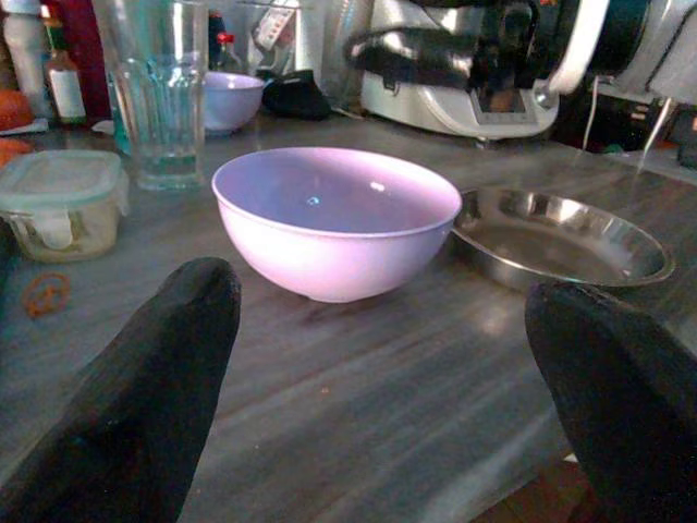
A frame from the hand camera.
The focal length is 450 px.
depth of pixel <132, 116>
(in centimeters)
34.5 centimeters.
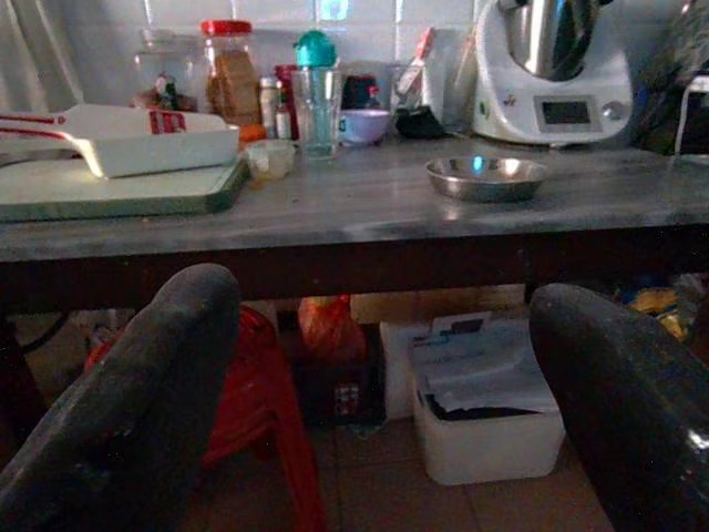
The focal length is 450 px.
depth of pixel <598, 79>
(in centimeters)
86.6 centimeters.
